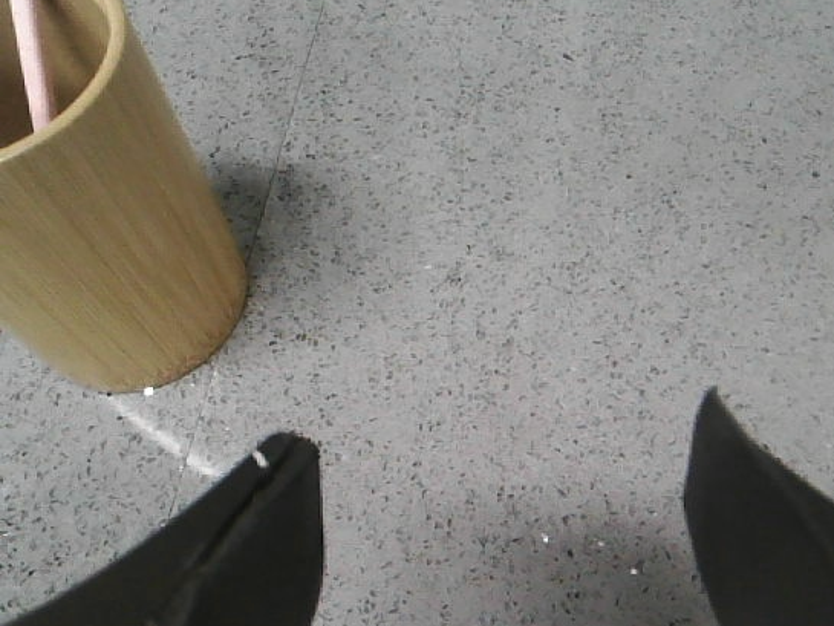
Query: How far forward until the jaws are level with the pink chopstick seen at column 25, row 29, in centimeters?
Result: Approximately 12 centimeters
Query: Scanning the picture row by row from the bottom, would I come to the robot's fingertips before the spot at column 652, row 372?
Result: Yes
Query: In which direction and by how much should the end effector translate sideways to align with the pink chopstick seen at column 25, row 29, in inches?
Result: Left 5 inches
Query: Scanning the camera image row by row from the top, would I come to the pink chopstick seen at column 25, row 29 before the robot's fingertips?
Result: Yes
